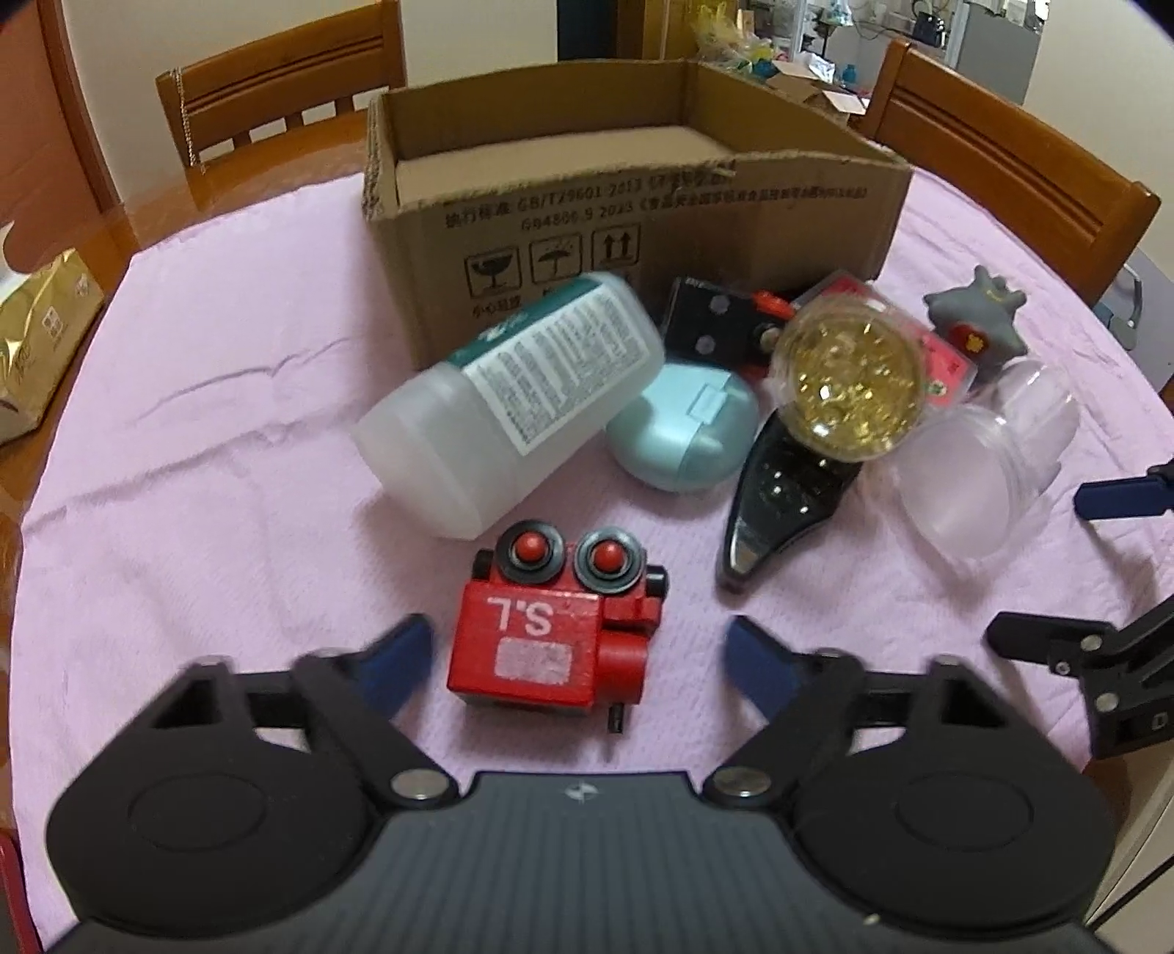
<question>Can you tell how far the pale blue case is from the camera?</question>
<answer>Around 175 millimetres</answer>
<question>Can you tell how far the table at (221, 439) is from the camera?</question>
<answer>Around 197 millimetres</answer>
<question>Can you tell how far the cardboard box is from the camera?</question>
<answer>Around 187 millimetres</answer>
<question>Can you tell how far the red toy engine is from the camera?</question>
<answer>Around 130 millimetres</answer>
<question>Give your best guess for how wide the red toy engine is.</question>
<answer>Around 50 millimetres</answer>
